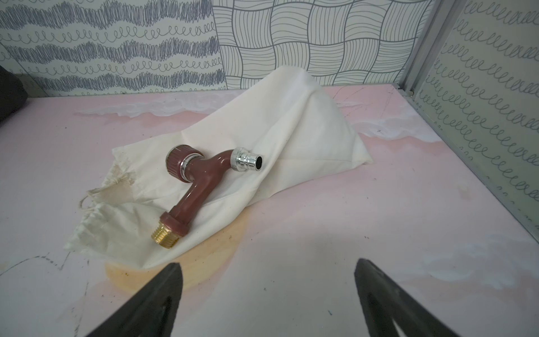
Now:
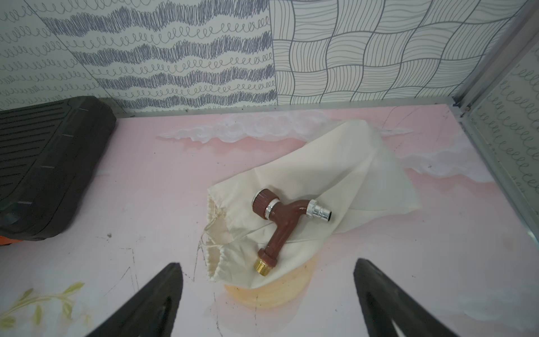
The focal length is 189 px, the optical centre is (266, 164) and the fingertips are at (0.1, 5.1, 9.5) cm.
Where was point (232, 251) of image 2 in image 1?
[118, 211]
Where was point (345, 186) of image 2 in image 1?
[277, 129]
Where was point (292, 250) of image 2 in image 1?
[211, 211]
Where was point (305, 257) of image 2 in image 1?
[227, 218]
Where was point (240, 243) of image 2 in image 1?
[136, 204]
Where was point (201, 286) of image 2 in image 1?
[69, 275]
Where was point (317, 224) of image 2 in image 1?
[245, 178]
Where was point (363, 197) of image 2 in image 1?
[300, 143]
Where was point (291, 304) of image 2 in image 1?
[202, 286]
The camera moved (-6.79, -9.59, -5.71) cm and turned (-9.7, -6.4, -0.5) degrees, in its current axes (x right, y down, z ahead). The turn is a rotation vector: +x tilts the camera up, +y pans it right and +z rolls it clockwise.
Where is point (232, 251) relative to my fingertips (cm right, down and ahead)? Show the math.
Same point in image 1: (118, 211)
Lens distortion: small
Without the rotation = (118, 211) rotated by (9.7, 6.4, 0.5) degrees = (152, 175)
Parallax in x = 152 - 232 = -80 px
Pixels from centre = 152 - 266 = -114 px
Depth = (focal length * move right - pixels from centre * move ahead) / parallax = (189 * (-6.79) - (-114) * (-5.71)) / (-80) = (-1283.31 - 650.94) / (-80) = -1934.25 / (-80) = 24.2 cm
Right of the camera ≈ -4.4 cm
Down from the camera ≈ 10.3 cm
Offset = (right, down, depth) - fingertips = (-4.4, 10.3, 24.2) - (0.1, 5.1, 9.5) = (-4.5, 5.2, 14.7) cm
Between the fingers? no
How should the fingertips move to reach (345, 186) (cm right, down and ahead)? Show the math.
Same point in image 1: (277, 129)
Lens distortion: small
Without the rotation = (277, 129) rotated by (9.7, 6.4, 0.5) degrees = (300, 94)
Parallax in y = 94 - 186 = -92 px
Pixels from centre = 94 - 164 = -70 px
Depth = (focal length * move down - pixels from centre * move ahead) / parallax = (189 * (-9.59) - (-70) * (-5.71)) / (-92) = (-1812.51 - 399.7) / (-92) = -2212.21 / (-92) = 24.0 cm
Right of the camera ≈ 10.0 cm
Down from the camera ≈ 2.6 cm
Offset = (right, down, depth) - fingertips = (10.0, 2.6, 24.0) - (0.1, 5.1, 9.5) = (9.9, -2.5, 14.5) cm
Between the fingers? no
